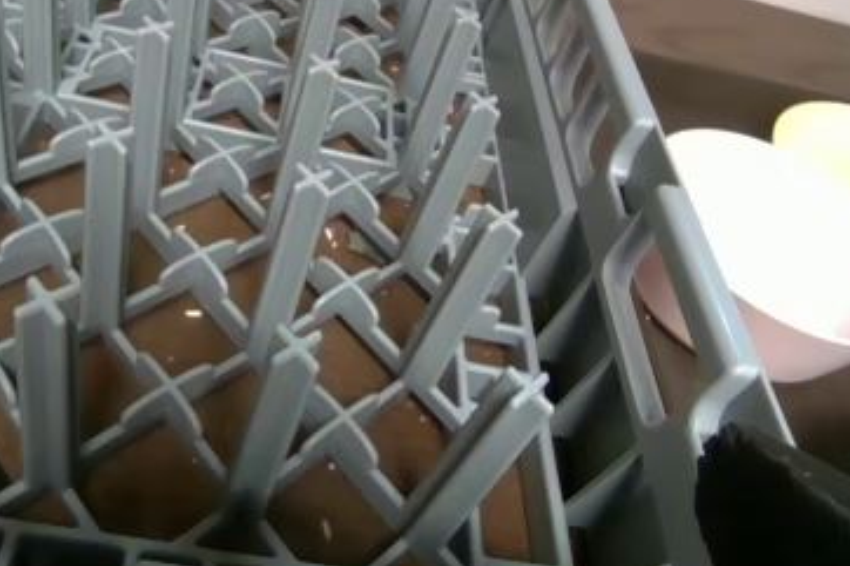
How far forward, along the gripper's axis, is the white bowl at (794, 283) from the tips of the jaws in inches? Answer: ~9 in.
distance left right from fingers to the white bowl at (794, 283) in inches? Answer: 8 in right.
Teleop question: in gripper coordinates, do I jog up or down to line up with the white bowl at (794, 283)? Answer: Down.
